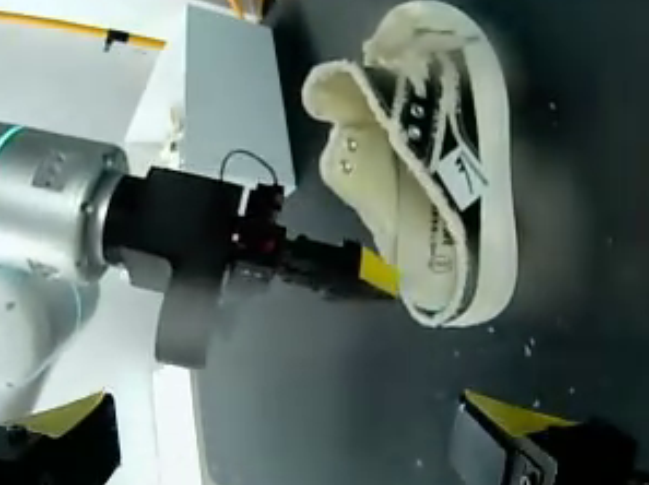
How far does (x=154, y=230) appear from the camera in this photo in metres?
0.258

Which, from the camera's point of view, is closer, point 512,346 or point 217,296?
point 217,296

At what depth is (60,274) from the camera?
256 millimetres

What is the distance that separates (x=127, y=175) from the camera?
0.271 m

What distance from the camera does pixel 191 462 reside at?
115.5 cm

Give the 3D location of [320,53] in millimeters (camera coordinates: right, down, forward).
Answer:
(-3, -232, 535)

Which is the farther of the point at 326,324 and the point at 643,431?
the point at 326,324

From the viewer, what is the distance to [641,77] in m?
0.223

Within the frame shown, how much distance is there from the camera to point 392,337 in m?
0.394

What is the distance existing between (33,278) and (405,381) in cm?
30.4

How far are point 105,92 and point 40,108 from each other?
0.301 metres

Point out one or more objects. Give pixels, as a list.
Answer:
- sneaker [429, 193]

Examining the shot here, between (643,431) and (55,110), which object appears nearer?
(643,431)

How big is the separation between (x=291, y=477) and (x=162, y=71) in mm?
624

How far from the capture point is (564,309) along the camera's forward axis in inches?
10.40

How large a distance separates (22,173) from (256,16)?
2.289 metres

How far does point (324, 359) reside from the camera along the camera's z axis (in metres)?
0.473

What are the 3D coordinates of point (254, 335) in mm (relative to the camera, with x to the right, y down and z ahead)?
(-93, 124, 605)
